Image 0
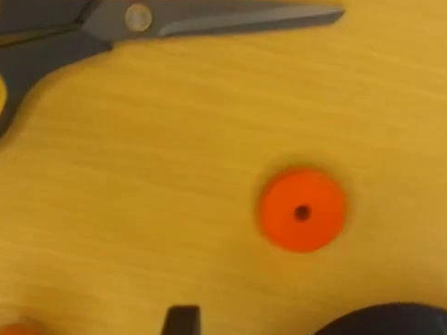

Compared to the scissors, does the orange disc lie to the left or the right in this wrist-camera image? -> right
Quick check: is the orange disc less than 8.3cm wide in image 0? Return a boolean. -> true
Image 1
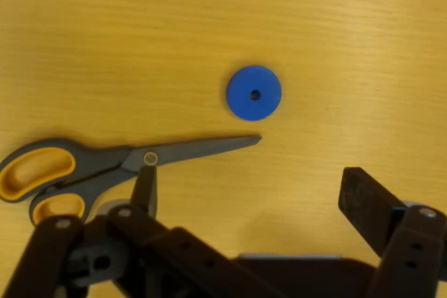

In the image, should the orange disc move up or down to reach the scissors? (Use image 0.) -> up
